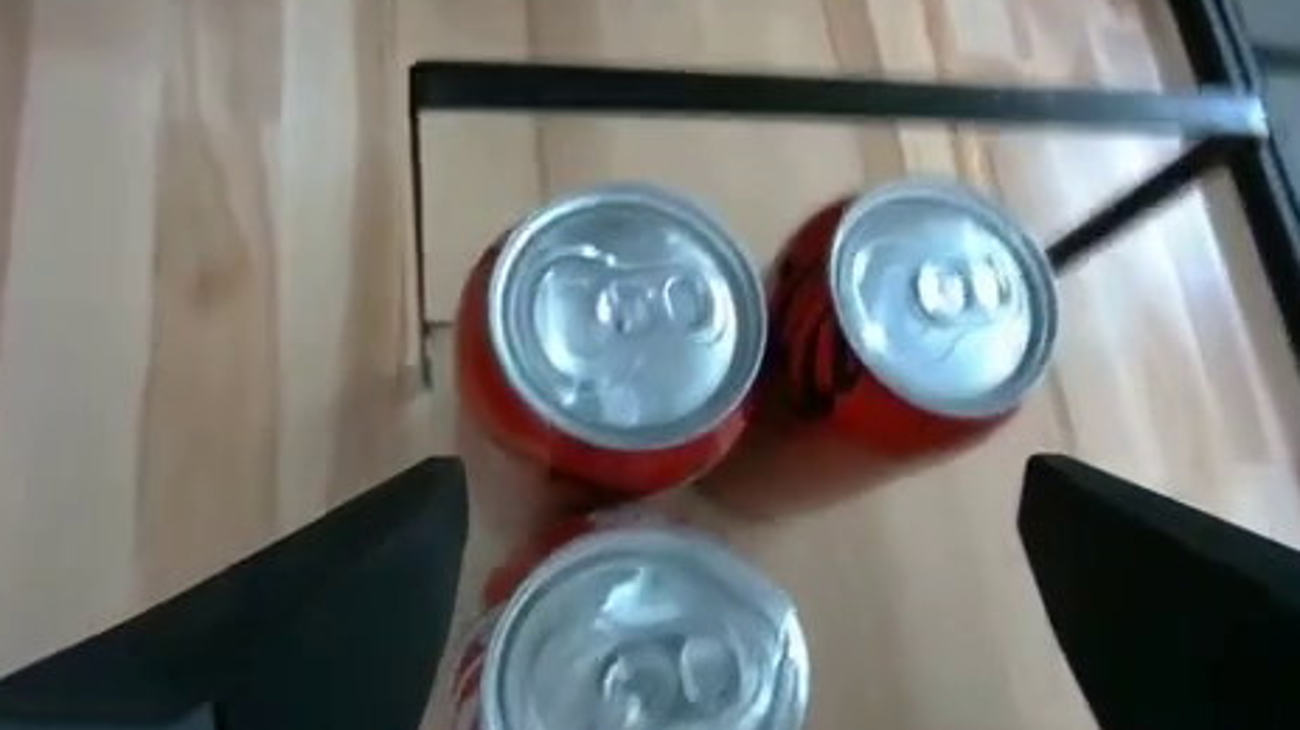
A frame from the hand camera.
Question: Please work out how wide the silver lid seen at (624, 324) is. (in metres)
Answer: Approximately 0.052 meters

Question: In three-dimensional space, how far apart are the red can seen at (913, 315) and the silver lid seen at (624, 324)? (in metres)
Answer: Approximately 0.062 meters

